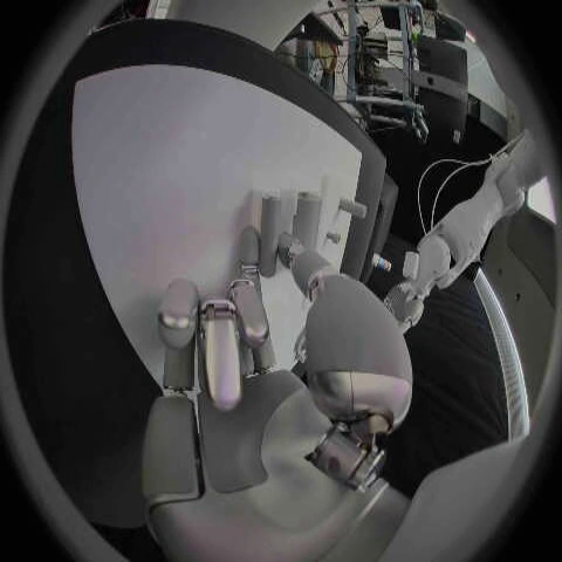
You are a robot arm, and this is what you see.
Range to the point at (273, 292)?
18.1 cm.
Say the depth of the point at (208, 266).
10.9 cm.
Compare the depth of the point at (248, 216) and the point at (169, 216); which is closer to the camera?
The point at (169, 216).
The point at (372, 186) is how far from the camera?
38.7 cm.
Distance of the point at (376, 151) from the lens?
33.4 cm.
